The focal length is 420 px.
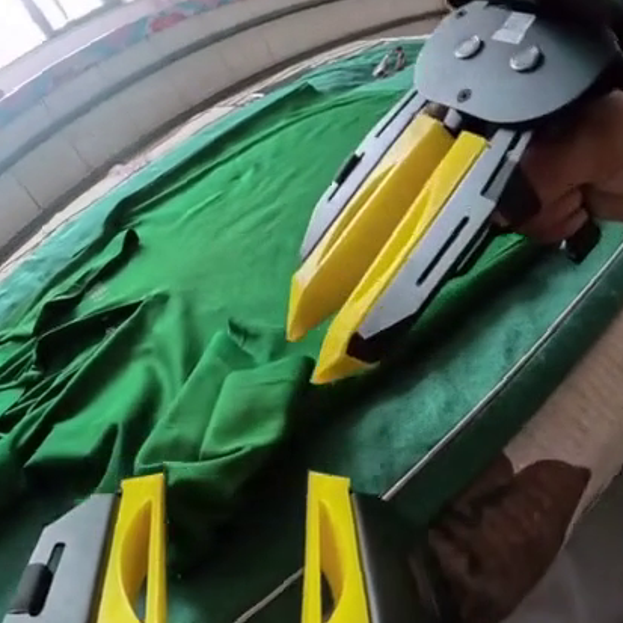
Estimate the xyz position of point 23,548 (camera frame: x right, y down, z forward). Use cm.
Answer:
(-22.7, 16.8, 24.3)

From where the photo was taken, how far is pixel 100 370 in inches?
14.11

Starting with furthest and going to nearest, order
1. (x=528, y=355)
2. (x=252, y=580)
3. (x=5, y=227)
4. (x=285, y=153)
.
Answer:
(x=5, y=227) → (x=285, y=153) → (x=528, y=355) → (x=252, y=580)

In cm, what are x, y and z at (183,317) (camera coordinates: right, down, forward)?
(-12.1, 0.2, 40.2)

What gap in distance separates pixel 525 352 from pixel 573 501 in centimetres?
9.9

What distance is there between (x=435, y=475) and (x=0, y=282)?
840 millimetres

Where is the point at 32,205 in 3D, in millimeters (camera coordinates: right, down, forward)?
(-1006, -487, 1437)

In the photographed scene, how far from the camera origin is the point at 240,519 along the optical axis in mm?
221

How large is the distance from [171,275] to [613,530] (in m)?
0.751

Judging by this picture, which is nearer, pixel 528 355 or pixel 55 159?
pixel 528 355

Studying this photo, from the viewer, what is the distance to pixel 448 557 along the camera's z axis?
0.658 ft

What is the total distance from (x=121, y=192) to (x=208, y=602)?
76.5cm

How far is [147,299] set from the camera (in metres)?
0.435

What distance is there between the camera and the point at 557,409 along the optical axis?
24.9 cm

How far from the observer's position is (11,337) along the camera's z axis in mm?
507

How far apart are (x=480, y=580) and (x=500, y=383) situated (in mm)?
116

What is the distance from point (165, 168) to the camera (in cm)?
77.9

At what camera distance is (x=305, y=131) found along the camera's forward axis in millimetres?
690

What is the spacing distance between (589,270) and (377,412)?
0.208 meters

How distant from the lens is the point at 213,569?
0.199 m

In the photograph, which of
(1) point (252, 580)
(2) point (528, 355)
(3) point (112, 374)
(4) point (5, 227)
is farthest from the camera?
(4) point (5, 227)

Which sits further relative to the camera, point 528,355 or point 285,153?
point 285,153

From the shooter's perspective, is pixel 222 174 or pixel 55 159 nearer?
pixel 222 174
